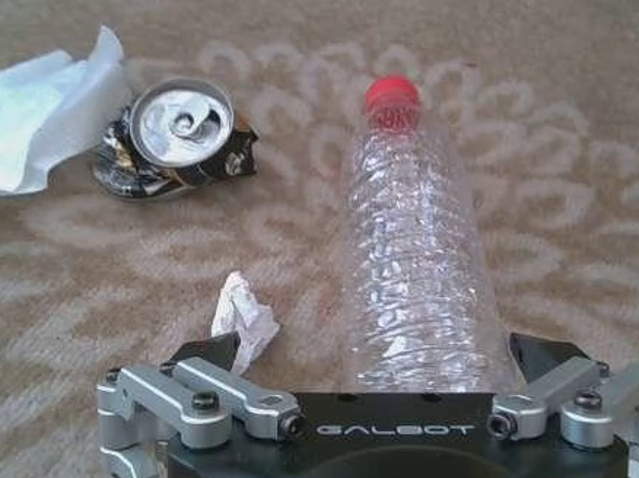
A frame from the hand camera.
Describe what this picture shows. A robot gripper is positioned over a patterned beige carpet with a clear plastic bottle, a crushed can and some crumpled white scraps on it.
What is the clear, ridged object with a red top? It is an empty-looking plastic bottle.
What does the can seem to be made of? Thin metal
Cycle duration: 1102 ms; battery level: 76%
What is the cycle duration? The cycle duration is 1102 ms.
Give the depth of the small crumpled scrap at (242, 321) relative to the camera. (in cm) 24.4
